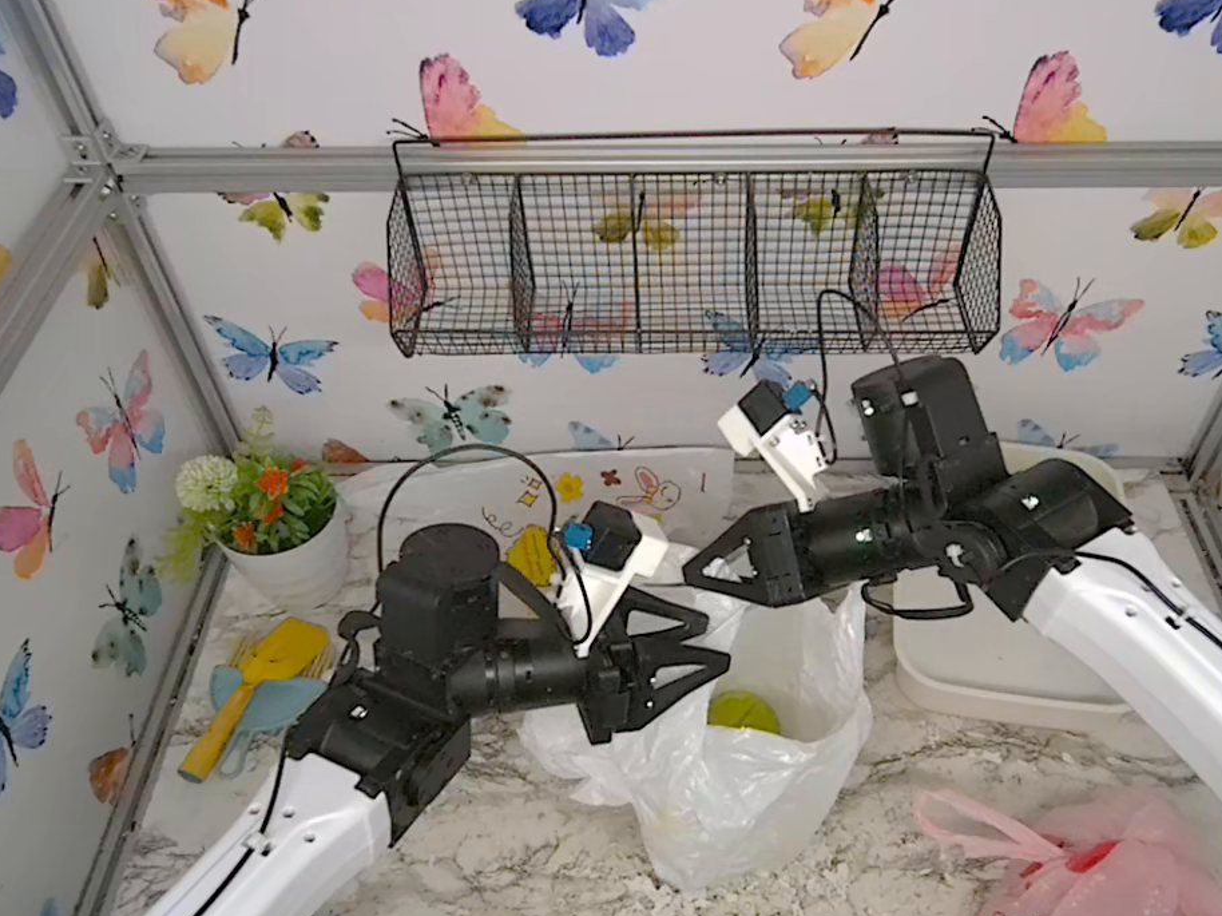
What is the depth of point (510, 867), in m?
0.916
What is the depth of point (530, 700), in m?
0.630
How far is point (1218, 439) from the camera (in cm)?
121.2
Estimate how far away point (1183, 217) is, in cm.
102.1
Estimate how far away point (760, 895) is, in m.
0.898
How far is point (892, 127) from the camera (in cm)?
95.3
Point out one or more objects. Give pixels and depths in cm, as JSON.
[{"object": "black wire basket", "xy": [523, 245], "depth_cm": 99.7}, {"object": "potted flower plant", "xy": [266, 512], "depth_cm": 97.6}]
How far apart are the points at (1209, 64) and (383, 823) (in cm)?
93.3
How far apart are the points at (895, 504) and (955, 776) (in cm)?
44.7
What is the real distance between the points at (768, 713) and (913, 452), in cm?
42.3
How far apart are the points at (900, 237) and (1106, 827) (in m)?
0.579
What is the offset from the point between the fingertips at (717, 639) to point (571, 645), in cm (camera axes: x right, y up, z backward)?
-9.4, 0.1, 5.8
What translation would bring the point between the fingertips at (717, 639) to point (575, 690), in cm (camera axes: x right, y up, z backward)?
-9.2, -2.8, 5.5
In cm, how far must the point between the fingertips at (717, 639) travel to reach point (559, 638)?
11.7
